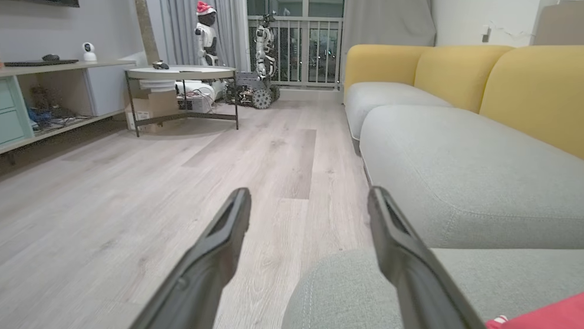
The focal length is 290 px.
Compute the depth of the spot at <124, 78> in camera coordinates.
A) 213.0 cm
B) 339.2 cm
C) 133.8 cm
A
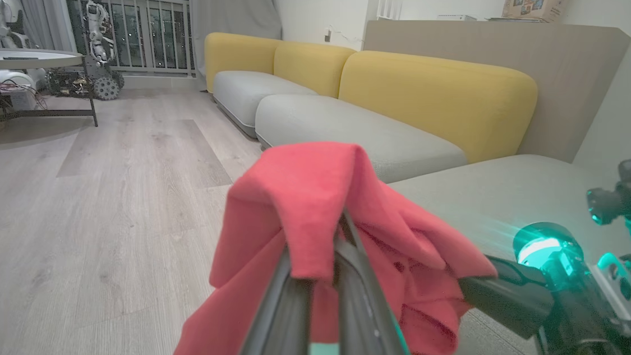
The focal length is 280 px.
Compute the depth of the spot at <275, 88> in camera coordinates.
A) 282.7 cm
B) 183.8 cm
B
